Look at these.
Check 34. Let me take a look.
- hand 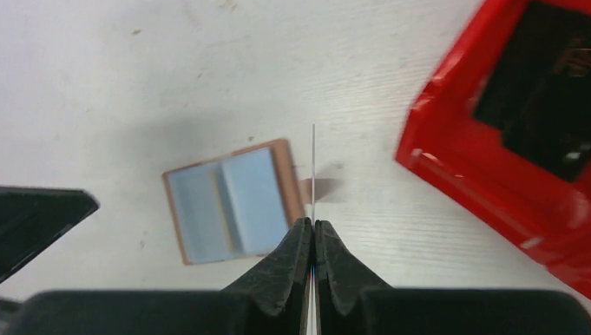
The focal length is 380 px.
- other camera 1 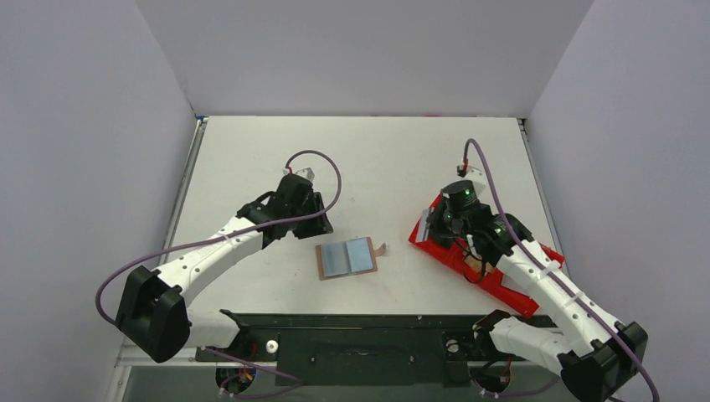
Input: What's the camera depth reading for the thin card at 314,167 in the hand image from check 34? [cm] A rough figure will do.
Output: 34 cm
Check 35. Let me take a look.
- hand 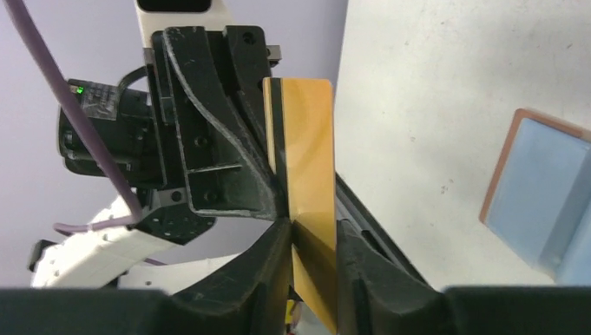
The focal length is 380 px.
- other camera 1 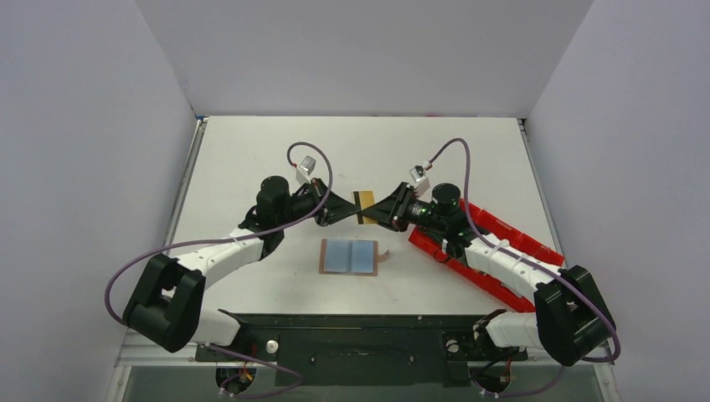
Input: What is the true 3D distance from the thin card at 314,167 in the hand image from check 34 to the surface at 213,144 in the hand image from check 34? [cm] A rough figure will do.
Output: 12 cm
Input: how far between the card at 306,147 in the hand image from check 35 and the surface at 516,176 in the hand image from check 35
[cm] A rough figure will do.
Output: 22 cm
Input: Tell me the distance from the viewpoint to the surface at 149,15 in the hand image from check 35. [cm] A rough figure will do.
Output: 22 cm
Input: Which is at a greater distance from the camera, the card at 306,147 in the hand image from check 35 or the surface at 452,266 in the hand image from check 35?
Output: The surface at 452,266 in the hand image from check 35
